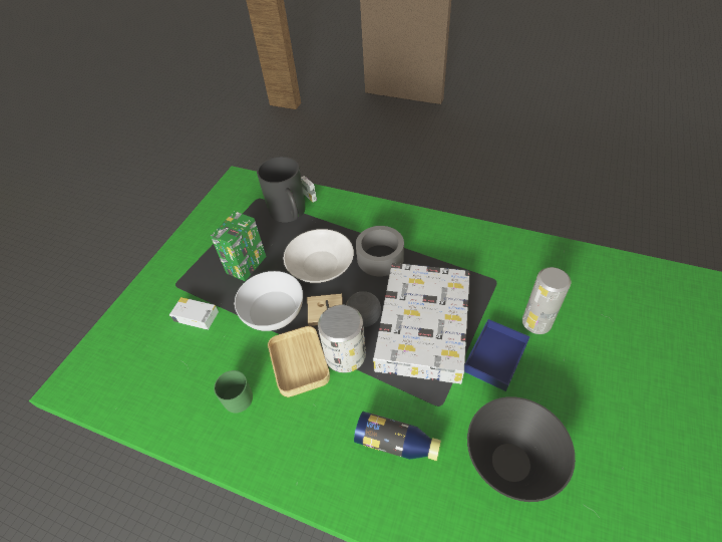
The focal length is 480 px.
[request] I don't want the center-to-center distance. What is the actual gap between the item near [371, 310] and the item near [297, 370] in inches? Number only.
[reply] 2.5
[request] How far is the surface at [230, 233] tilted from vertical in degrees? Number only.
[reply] 89
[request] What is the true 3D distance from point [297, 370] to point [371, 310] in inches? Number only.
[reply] 6.7
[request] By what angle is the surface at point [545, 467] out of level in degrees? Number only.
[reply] 58
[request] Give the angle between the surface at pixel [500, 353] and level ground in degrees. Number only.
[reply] 0
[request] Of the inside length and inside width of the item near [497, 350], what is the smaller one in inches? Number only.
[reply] 2.9
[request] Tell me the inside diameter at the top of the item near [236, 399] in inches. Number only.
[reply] 2.0
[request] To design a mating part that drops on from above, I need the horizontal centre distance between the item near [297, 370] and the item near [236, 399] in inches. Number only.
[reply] 4.8
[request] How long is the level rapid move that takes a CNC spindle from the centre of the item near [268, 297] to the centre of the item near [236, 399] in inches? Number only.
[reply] 7.3
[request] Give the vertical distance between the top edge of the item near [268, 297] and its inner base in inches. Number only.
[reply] 1.6
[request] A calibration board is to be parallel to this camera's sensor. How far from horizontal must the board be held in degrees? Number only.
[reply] 40
